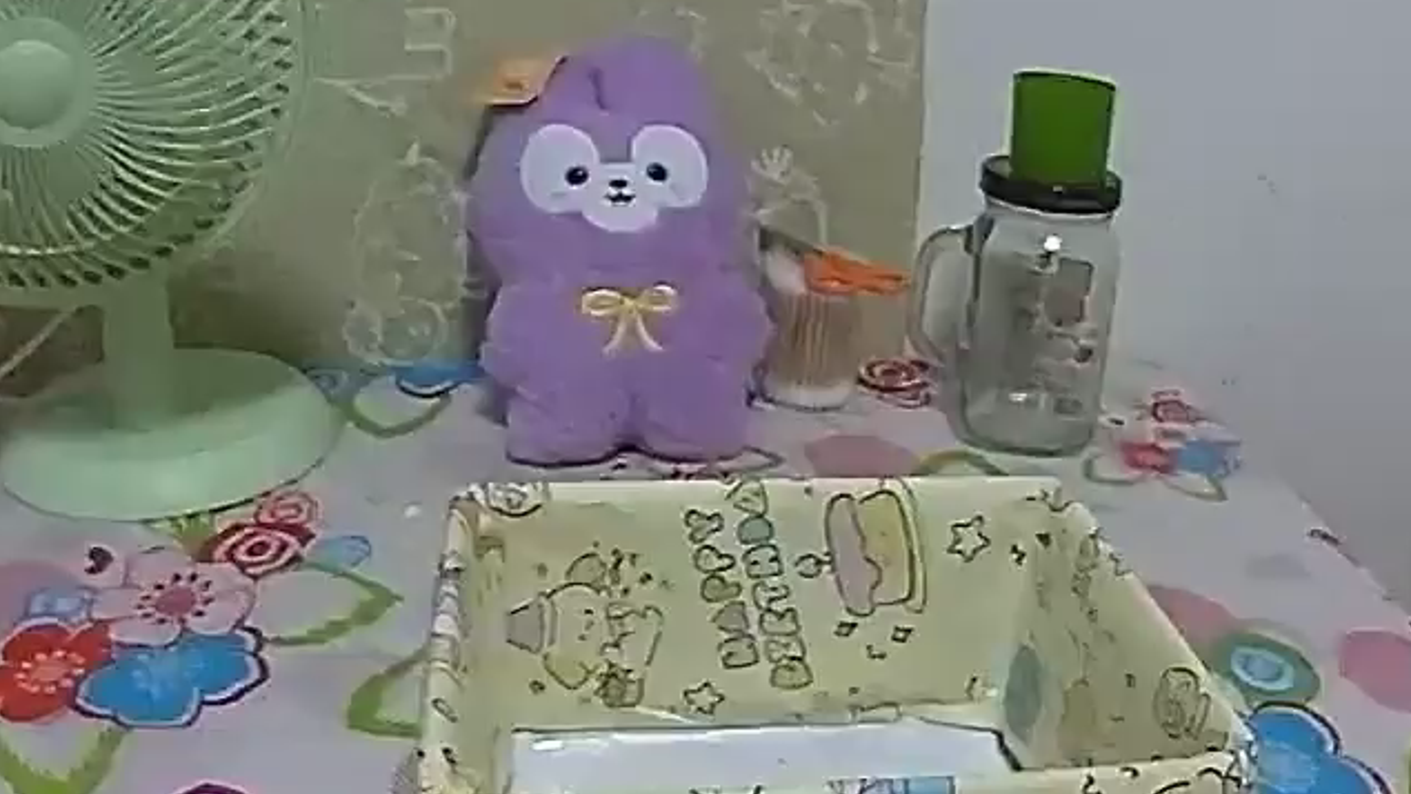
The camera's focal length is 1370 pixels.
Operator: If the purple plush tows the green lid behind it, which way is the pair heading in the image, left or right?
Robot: Left
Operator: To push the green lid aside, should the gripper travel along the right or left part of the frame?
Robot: Right
